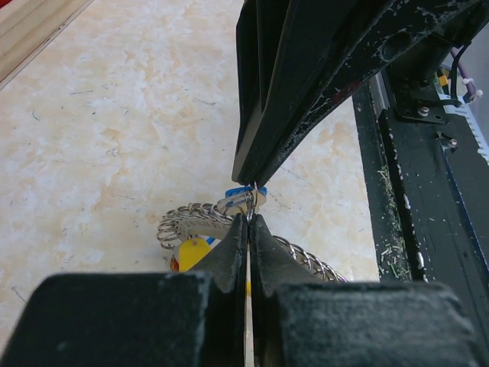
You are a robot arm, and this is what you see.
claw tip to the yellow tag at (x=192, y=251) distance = 5.8 cm
